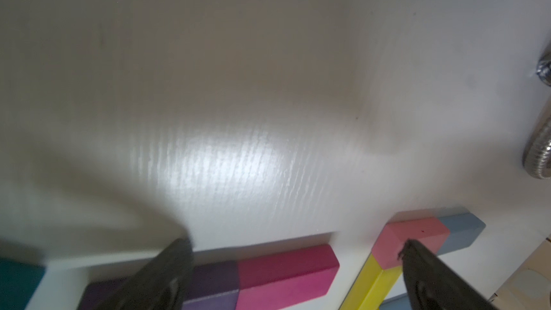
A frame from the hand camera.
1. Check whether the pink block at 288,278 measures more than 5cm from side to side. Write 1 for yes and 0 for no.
0
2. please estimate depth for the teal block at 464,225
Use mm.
Around 185mm.
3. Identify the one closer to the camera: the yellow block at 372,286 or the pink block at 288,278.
The pink block.
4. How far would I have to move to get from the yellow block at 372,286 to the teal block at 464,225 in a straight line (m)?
Around 0.096m.
